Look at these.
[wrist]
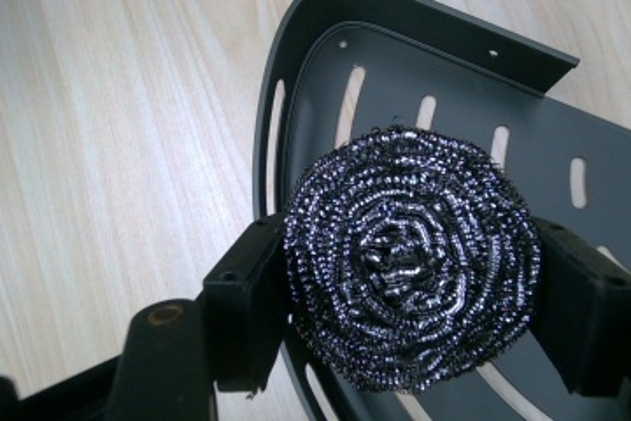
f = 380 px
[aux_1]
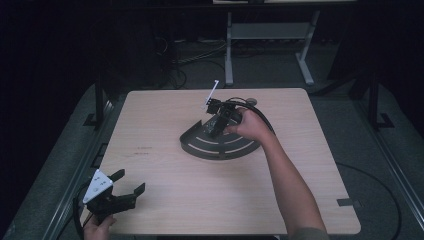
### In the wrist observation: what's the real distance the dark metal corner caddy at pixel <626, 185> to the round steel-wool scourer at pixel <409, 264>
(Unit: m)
About 0.177 m.

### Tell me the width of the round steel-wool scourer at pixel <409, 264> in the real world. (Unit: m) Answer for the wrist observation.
Looks like 0.047 m.

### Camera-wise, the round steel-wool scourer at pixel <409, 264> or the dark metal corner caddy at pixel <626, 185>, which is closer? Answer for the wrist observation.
The round steel-wool scourer, it seems.

